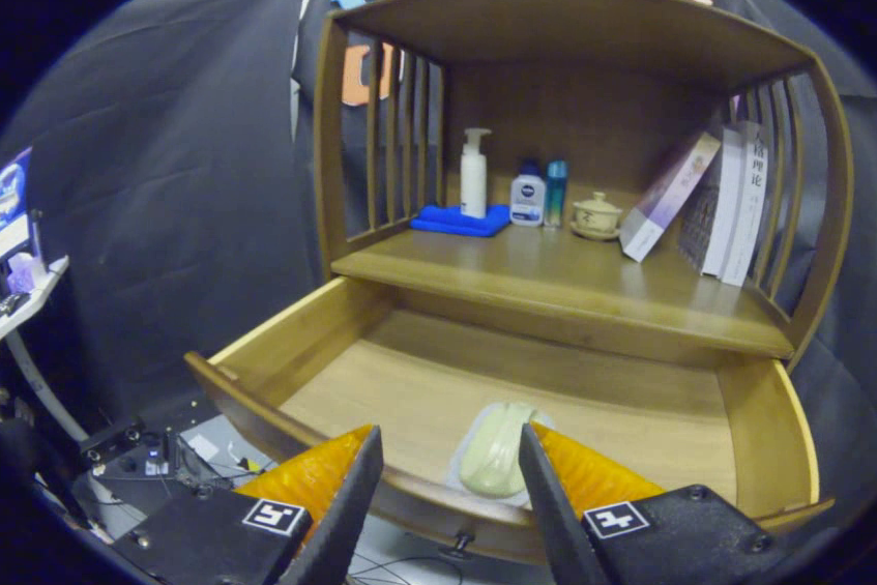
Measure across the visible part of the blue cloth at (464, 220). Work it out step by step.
Real size ≈ 16.3 cm
Edges: (410, 221), (508, 220)
Size in the image = √((508 − 410)² + (221 − 220)²) = 98 px
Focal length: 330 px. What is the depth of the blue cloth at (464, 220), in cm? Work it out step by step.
Distance = focal length × real size / size in the image = 330 × 16.3 / 98 = 54.9 cm
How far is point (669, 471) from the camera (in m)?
0.22
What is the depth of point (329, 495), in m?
0.08
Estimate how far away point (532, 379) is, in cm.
35.4
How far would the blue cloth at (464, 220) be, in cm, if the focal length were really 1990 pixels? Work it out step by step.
Distance = focal length × real size / size in the image = 1990 × 16.3 / 98 = 331.0 cm
